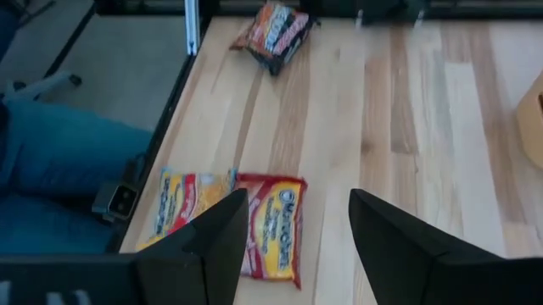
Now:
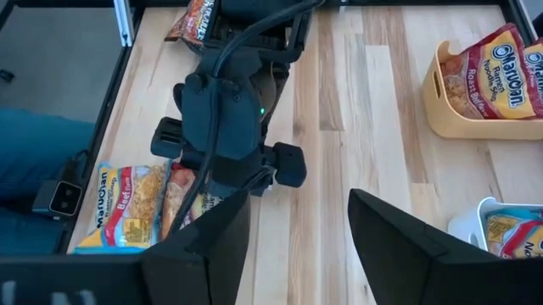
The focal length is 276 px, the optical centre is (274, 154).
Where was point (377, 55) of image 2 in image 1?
[458, 74]
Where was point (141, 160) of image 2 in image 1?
[201, 167]
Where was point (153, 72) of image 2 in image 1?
[216, 80]
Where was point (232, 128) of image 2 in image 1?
moved
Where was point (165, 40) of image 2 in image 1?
[230, 48]
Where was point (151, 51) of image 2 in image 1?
[215, 58]
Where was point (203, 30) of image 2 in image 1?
[270, 41]
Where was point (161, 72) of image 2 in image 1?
[224, 79]
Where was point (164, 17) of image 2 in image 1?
[230, 26]
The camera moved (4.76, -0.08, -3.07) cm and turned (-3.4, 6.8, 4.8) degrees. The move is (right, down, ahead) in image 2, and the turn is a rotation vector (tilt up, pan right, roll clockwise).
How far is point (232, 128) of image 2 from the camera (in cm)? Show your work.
Same point in image 1: it moved, so can't triangulate
Depth ≈ 20.7 cm
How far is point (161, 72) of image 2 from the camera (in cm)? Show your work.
Same point in image 1: (224, 79)
Lens distortion: small
Corrected for the turn = (224, 79) rotated by (3.4, -6.8, -4.8) degrees = (181, 65)
Disparity in x = 181 − 161 = 20 px
Pixels from centre = 181 − 274 = -93 px
Depth = (focal length × move right − pixels from centre × move ahead) / disparity = (276 × 4.76 − (-93) × (-3.07)) / 20 = (1313.76 − 285.51) / 20 = 1028.25 / 20 = 51.4 cm
